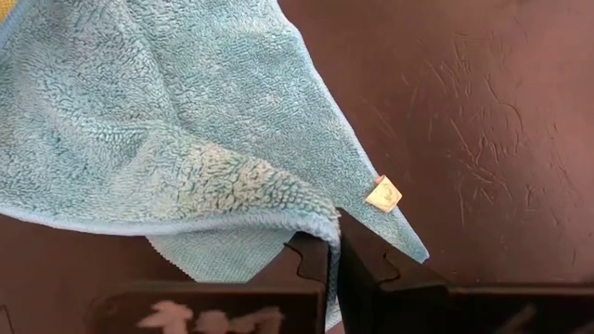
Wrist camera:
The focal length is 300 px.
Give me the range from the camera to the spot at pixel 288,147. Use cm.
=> 21.0 cm
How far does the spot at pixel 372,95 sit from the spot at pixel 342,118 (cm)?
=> 3.7 cm
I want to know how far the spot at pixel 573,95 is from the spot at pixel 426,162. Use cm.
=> 18.3 cm
